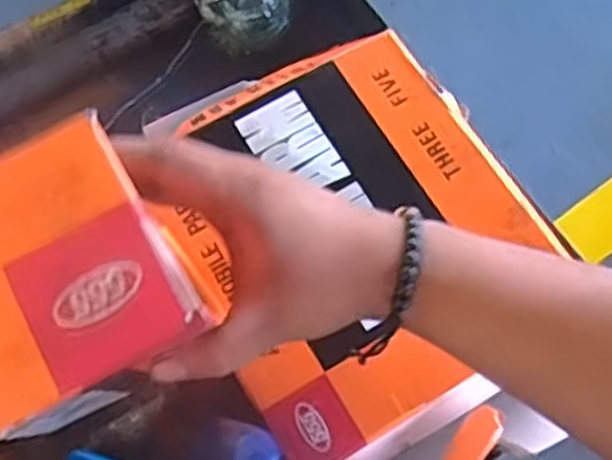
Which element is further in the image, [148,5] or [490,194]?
[148,5]

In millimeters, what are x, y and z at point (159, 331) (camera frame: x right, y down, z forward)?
(-47, 32, 261)

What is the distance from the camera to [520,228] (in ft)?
1.777

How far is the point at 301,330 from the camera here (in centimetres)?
36.4

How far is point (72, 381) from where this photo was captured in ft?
0.845

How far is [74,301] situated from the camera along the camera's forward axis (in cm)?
26.2

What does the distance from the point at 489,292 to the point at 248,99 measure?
265 millimetres

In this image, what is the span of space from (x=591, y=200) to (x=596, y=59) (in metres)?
0.355

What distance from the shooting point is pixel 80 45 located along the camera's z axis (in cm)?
61.2

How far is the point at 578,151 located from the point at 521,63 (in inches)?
8.45

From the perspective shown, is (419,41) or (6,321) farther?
(419,41)

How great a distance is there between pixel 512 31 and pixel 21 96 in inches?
51.36

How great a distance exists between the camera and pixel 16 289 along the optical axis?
264 mm

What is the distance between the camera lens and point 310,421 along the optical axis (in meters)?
0.506

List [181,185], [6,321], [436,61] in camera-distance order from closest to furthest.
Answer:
[6,321]
[181,185]
[436,61]

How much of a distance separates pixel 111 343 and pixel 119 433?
31.8cm

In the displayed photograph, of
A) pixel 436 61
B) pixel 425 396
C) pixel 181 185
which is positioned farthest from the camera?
pixel 436 61

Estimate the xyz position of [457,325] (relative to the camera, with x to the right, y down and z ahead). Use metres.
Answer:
(0.066, 0.042, 0.368)

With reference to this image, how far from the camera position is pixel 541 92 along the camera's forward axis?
5.481 feet

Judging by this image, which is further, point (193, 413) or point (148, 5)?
point (148, 5)

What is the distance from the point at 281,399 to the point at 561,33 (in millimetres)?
1364

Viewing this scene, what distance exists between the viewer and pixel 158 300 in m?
0.263

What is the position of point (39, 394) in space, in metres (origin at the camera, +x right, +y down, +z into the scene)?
(-0.084, 0.052, 0.256)
